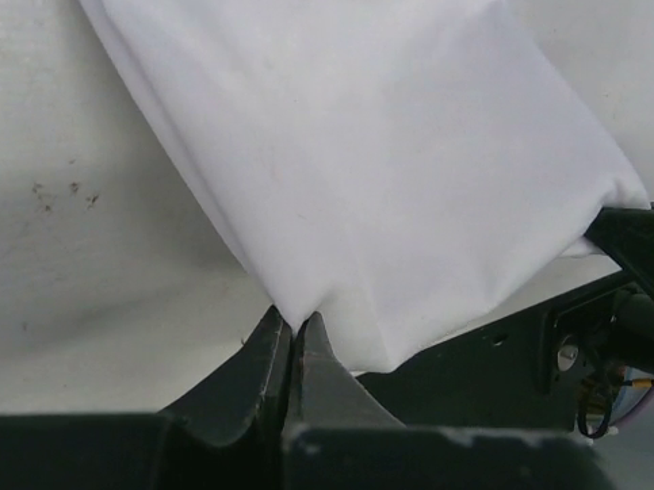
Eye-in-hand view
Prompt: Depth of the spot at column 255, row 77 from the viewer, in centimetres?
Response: ~20.7 centimetres

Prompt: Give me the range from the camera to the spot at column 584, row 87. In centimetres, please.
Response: ~37.8 centimetres

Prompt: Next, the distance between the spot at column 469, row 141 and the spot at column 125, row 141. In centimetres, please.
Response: ~14.3 centimetres

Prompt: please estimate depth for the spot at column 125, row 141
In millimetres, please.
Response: ~197 millimetres

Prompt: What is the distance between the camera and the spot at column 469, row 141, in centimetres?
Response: ~23.7 centimetres

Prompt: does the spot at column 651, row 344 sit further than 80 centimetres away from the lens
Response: nope

